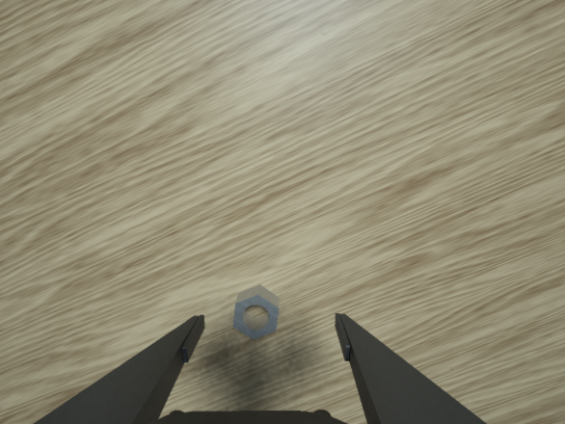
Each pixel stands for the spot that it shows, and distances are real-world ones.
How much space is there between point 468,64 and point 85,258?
0.36 metres

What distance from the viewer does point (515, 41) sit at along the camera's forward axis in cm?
24.3

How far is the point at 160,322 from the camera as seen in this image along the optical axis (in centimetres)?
28.7

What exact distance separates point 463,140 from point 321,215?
13.4 cm

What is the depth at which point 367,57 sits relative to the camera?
243mm

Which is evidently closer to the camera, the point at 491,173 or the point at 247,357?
the point at 491,173

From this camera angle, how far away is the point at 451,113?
0.828 ft

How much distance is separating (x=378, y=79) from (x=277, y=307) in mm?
208

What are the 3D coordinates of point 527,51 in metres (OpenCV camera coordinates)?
(0.194, -0.127, 0.244)

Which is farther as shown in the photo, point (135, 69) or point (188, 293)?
point (188, 293)

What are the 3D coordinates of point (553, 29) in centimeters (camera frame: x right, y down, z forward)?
(21.2, -14.2, 24.1)

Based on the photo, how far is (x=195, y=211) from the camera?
26.6 cm

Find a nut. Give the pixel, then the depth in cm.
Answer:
(255, 323), 27.7 cm

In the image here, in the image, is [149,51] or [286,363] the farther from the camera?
[286,363]

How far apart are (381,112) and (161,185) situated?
0.20 metres

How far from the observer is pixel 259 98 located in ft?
0.81

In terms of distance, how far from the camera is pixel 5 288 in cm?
27.8

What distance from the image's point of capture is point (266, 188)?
26.3 centimetres
